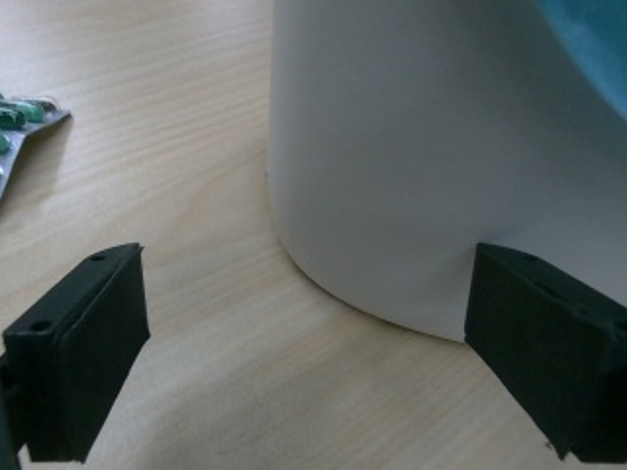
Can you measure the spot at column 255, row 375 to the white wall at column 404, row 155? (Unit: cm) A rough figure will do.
8 centimeters
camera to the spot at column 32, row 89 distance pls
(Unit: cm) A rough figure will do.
20 centimeters
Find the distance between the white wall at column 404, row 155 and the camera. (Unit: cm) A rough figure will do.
9 centimeters
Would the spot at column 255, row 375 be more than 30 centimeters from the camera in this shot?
nope
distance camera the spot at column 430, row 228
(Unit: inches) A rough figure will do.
4 inches
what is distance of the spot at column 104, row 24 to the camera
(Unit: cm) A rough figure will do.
25 centimeters
